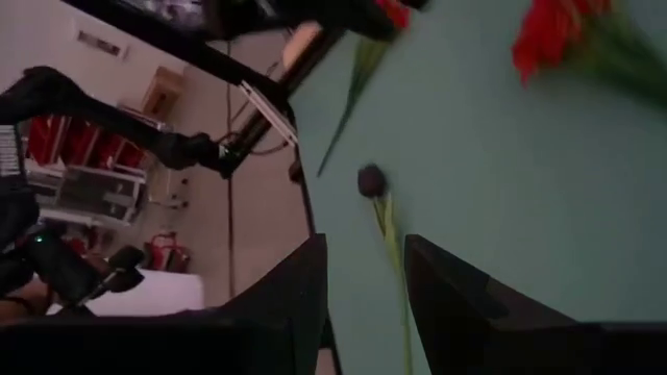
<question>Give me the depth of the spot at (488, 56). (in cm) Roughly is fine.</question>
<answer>Around 38 centimetres</answer>
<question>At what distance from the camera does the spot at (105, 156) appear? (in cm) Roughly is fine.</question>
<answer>Around 387 centimetres</answer>
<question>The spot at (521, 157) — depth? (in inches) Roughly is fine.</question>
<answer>Around 13 inches</answer>
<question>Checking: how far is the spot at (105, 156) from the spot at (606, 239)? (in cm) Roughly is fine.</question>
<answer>Around 462 centimetres</answer>
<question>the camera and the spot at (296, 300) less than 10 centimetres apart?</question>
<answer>Yes</answer>
